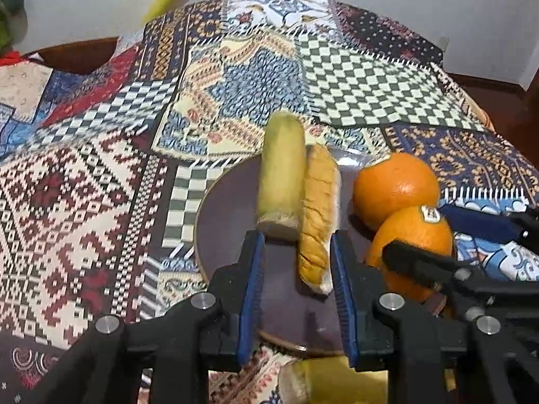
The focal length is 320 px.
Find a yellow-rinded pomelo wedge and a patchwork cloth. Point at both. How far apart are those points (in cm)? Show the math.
Yellow-rinded pomelo wedge: at (317, 220), depth: about 18.9 cm
Patchwork cloth: at (54, 220), depth: about 18.9 cm
Offset in the image plane: about 19.8 cm
Depth offset = 18.9 - 18.9 = 0.0 cm
Total distance = sqrt(offset in the image plane^2 + depth offset^2) = sqrt(19.8^2 + 0.0^2) = 19.8 cm
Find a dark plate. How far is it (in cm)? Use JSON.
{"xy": [223, 240], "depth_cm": 21.1}
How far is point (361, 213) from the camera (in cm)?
23.3
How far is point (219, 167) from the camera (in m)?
0.289
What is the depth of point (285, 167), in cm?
23.4
